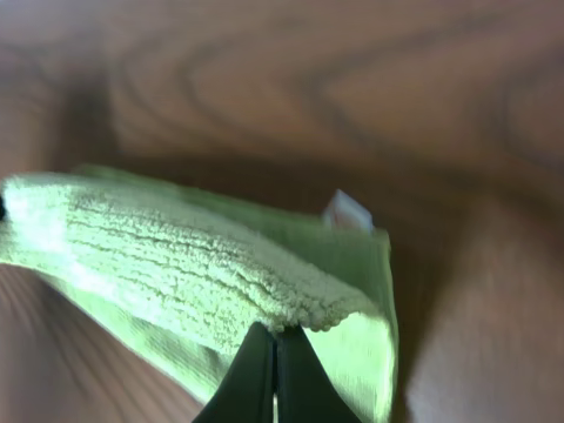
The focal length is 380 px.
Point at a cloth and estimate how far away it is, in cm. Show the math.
Pixel: (199, 369)
Edges: (175, 379), (217, 195)
Span in the image = sqrt((217 - 175)**2 + (379 - 195)**2) = 189 px
Physical span ~ 11.0 cm
Depth = focal length * physical span / span in the image = 380 * 11.0 / 189 = 22.1 cm
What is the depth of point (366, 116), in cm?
18.5
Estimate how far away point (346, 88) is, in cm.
19.4
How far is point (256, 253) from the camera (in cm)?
12.3
